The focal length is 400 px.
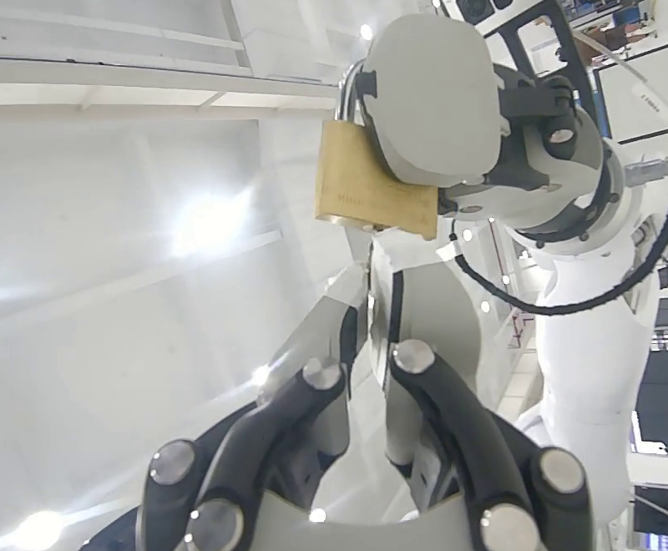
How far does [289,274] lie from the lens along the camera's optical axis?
161.14 inches

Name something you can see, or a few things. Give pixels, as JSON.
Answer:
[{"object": "lock", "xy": [367, 189]}, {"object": "steel shackle", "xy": [347, 89]}, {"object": "key", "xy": [371, 265]}]

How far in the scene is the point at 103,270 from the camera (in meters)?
2.956

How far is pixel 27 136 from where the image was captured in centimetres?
266.3

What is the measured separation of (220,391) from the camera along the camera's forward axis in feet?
11.518

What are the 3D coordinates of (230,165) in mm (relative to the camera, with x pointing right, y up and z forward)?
(-939, 1046, 3747)

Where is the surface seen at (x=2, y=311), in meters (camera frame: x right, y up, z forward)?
(-2.103, -0.229, 2.534)

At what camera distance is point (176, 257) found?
10.992ft

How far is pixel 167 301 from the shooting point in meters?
3.243

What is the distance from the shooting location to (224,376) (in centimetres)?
353.8

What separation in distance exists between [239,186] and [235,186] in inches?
1.43

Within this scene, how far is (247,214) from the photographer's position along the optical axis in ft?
12.578
